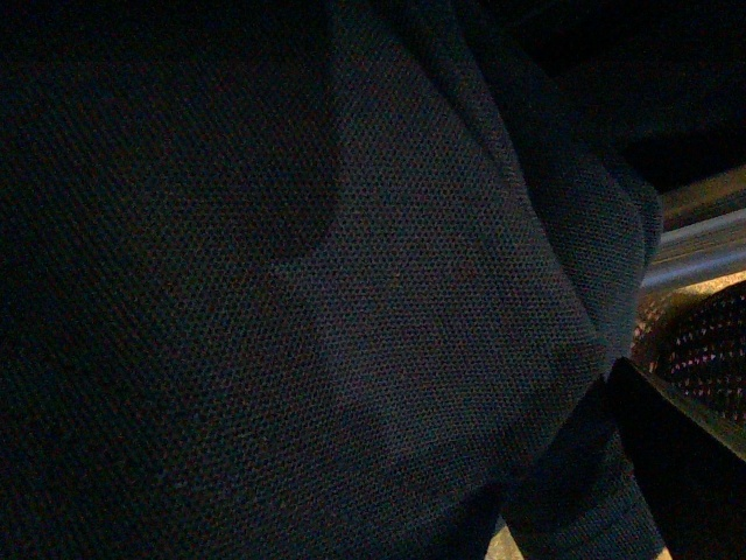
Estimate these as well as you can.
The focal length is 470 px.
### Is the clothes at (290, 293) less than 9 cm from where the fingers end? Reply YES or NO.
YES

